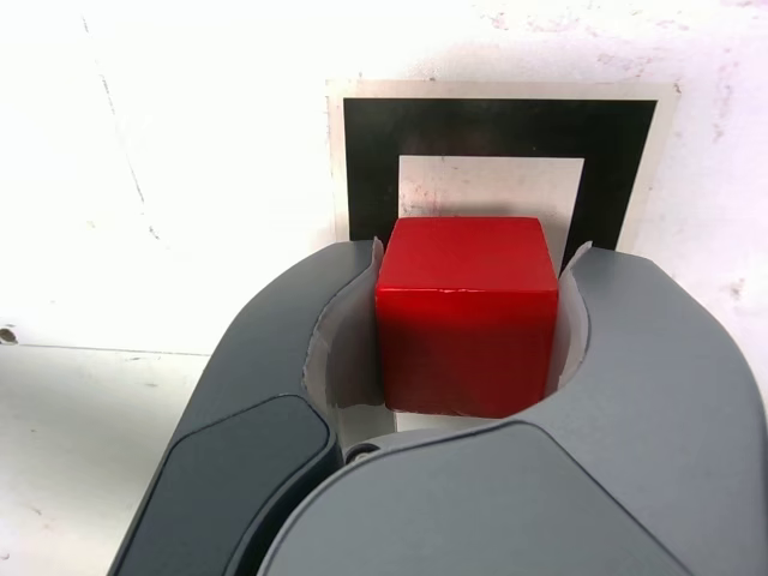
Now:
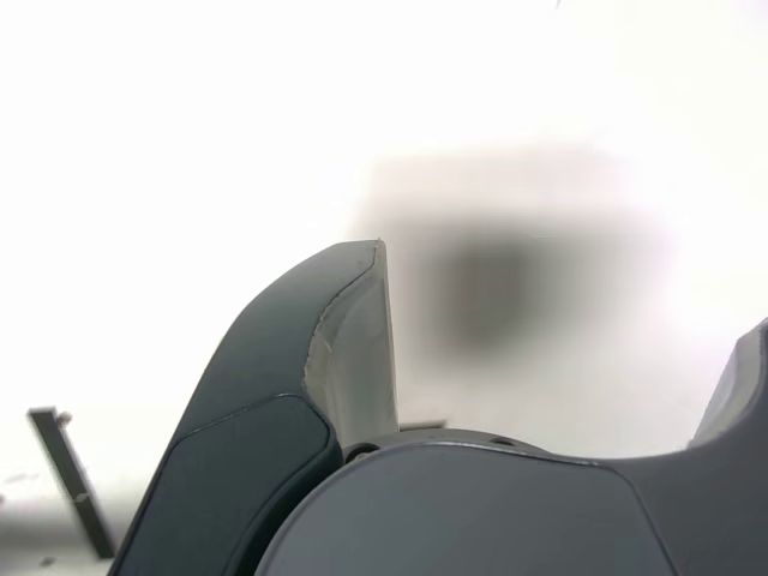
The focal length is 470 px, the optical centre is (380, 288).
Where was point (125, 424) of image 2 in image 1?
out of view
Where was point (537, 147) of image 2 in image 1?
out of view
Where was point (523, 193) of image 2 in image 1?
out of view
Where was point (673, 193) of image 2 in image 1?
out of view
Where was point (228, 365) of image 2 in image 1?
on the gripper
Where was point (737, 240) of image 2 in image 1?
out of view
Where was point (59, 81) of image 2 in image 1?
out of view
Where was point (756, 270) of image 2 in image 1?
out of view
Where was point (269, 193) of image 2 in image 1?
out of view
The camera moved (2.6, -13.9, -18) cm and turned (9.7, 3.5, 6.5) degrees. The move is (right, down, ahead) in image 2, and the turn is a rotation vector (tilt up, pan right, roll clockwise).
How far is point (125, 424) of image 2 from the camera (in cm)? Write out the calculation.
Match in image 1: out of view, so can't triangulate
Depth by eye: about 32.8 cm
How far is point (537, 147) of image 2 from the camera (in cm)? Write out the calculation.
Match in image 1: out of view, so can't triangulate
Depth by eye: about 26.3 cm
